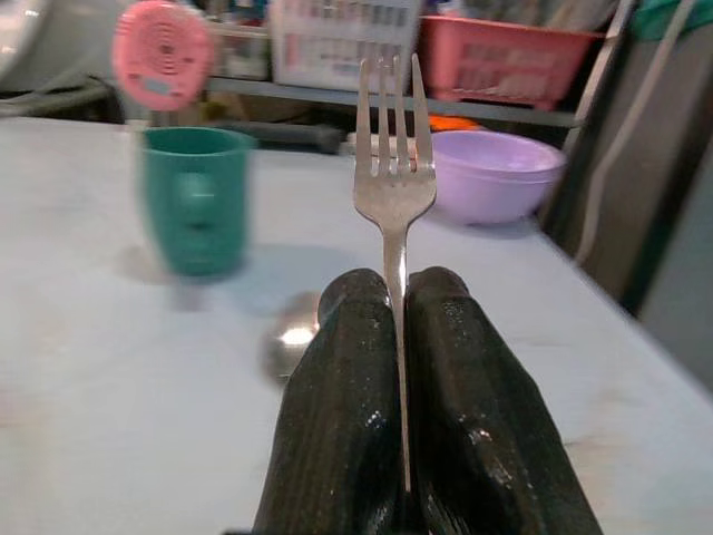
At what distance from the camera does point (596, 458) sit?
0.208 metres

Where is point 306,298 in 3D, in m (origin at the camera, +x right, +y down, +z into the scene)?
(-0.029, 0.020, 0.262)

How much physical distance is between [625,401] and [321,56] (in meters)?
0.623

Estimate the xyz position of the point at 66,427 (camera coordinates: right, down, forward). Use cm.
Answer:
(-12.7, 7.2, 19.6)

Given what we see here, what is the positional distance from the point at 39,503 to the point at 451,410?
0.601ft

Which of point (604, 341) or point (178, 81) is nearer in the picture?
point (604, 341)

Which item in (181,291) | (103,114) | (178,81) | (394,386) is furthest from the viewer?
(103,114)

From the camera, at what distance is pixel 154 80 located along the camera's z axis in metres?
0.643

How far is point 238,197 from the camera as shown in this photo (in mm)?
307

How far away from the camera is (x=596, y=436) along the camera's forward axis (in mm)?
221

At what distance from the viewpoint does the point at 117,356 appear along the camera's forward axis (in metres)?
0.237

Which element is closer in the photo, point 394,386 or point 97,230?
point 394,386

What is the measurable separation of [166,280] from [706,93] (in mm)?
667

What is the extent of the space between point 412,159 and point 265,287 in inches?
8.03

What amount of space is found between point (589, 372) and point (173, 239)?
272 millimetres

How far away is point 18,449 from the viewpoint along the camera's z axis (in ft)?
0.607

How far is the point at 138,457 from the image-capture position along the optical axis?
0.186 metres

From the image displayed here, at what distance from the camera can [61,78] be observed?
854 millimetres

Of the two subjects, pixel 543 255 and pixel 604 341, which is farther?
pixel 543 255

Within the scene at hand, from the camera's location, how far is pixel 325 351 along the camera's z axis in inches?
2.58

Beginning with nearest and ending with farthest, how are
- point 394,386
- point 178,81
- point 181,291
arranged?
point 394,386
point 181,291
point 178,81

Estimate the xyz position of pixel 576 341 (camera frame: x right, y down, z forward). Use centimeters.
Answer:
(14.6, 5.2, 29.7)

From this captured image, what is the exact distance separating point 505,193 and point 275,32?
0.452 m
